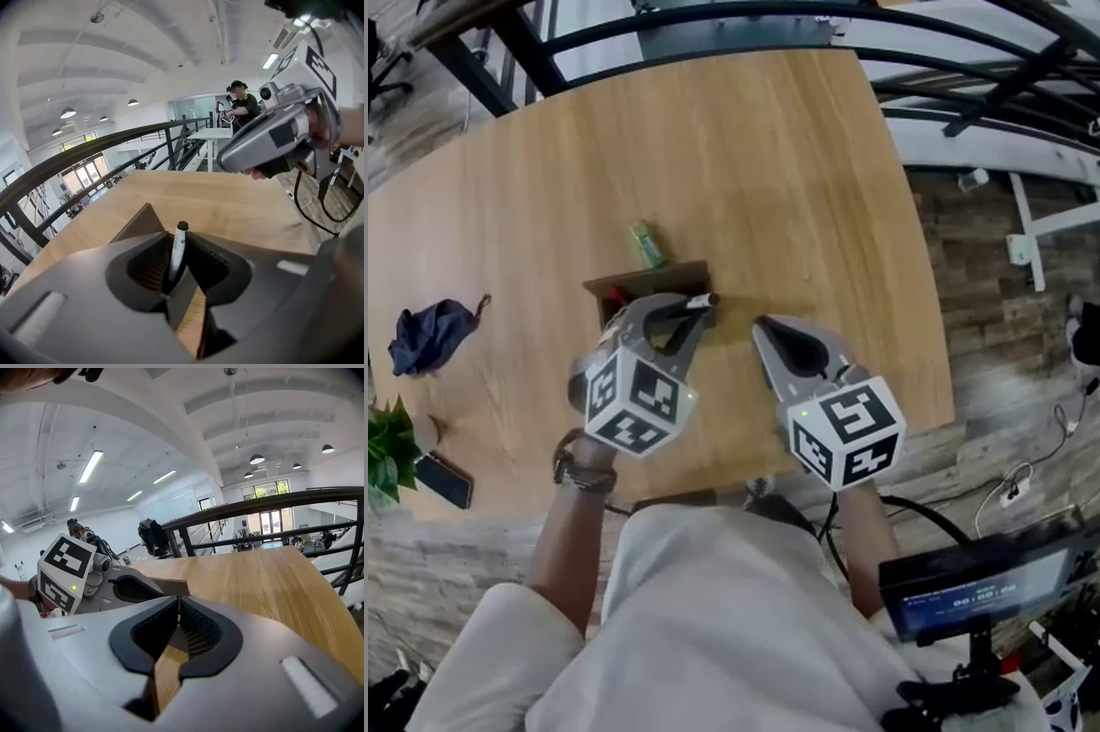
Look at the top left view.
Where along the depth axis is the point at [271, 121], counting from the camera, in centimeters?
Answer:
7.7
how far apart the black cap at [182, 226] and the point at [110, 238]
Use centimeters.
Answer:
28.0
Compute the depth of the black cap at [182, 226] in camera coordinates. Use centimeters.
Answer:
10.3
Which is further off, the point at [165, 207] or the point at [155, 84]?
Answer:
point at [155, 84]
